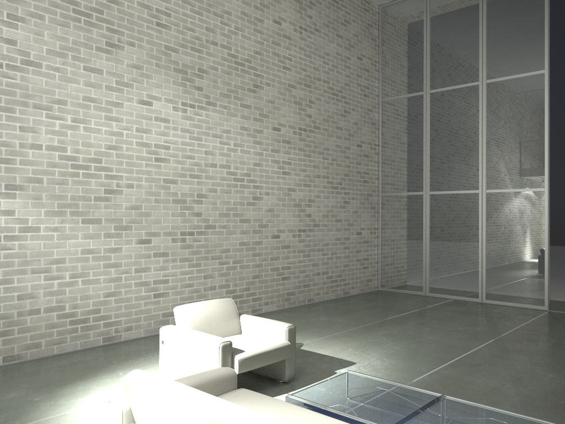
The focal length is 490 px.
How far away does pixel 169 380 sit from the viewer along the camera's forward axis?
2.42 m

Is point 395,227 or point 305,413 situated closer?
point 305,413

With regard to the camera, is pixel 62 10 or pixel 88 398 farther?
pixel 62 10

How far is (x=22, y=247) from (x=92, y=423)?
2315 millimetres

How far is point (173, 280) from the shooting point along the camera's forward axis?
6.49 m

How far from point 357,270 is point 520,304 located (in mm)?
2941

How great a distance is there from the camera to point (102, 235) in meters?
5.75

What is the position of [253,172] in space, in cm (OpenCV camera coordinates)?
(-45, -61, 759)

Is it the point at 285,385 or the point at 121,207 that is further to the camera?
the point at 121,207

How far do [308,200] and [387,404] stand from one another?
5.48 metres

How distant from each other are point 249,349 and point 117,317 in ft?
8.14

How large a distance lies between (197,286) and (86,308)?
1.59m

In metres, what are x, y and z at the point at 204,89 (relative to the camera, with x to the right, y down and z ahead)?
(-1.10, -1.73, 6.88)

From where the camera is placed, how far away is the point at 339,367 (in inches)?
196

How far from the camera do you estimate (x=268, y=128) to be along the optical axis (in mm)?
7848

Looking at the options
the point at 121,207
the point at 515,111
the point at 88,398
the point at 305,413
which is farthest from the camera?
the point at 515,111

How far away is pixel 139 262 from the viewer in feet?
20.1

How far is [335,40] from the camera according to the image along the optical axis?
9181 mm

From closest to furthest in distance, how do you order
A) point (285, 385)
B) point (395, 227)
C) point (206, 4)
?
point (285, 385), point (206, 4), point (395, 227)

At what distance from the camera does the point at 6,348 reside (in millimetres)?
4978

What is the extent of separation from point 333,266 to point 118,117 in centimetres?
486

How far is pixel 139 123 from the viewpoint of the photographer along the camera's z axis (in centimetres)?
611

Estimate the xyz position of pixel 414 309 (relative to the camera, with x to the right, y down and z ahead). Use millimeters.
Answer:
(2179, 1622, 8104)
